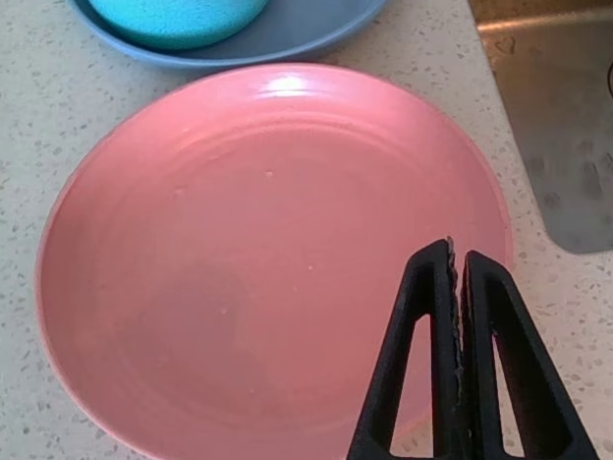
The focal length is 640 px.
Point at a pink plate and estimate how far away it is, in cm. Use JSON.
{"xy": [250, 208], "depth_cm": 31.3}
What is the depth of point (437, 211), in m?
0.31
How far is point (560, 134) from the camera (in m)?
0.62
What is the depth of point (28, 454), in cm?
26.4
